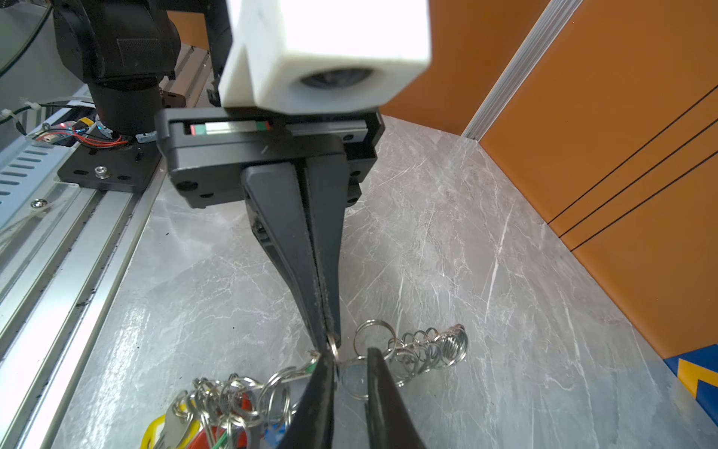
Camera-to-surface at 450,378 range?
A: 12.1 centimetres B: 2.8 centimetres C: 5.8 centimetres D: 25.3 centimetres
D: 25.3 centimetres
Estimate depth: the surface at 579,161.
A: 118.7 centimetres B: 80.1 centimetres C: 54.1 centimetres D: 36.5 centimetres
C: 54.1 centimetres
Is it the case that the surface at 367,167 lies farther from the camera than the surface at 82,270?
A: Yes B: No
B: No
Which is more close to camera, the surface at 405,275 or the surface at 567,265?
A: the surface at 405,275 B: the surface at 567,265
A: the surface at 405,275
